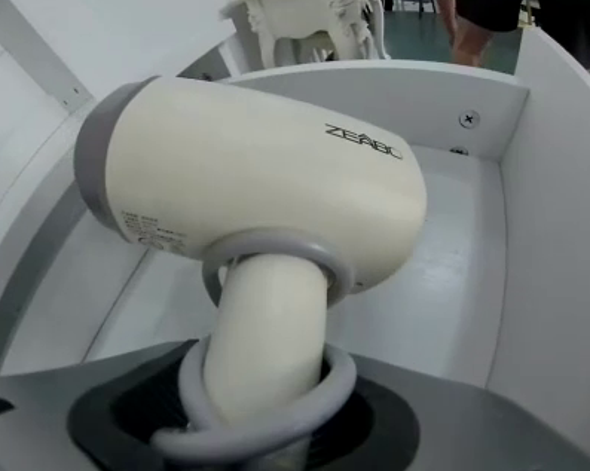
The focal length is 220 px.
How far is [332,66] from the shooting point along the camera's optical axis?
0.144m

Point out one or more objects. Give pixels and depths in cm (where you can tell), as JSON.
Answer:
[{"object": "white drawer", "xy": [581, 253]}, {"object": "hair dryer", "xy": [260, 184], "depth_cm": 7.9}, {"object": "grey cord", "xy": [219, 428]}]

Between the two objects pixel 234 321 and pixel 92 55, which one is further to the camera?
pixel 92 55

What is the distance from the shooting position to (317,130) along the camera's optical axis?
8.5 cm

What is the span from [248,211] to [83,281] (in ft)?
0.605

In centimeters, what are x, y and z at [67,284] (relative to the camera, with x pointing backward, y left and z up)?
(-12.9, 19.0, -4.3)

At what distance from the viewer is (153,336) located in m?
0.145

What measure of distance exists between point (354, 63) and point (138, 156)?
15.6cm

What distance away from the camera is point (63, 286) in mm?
125

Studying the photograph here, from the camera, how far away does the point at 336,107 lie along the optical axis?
0.553 feet

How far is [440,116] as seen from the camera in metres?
0.140

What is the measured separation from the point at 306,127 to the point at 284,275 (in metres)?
0.057

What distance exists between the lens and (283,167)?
7.9 cm

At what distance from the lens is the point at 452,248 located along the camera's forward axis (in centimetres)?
12.4

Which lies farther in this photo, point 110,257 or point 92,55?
point 92,55

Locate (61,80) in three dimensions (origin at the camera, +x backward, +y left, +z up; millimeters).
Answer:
(-260, 473, 343)

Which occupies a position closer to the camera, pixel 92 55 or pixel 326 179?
pixel 326 179

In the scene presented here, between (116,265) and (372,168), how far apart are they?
0.221m
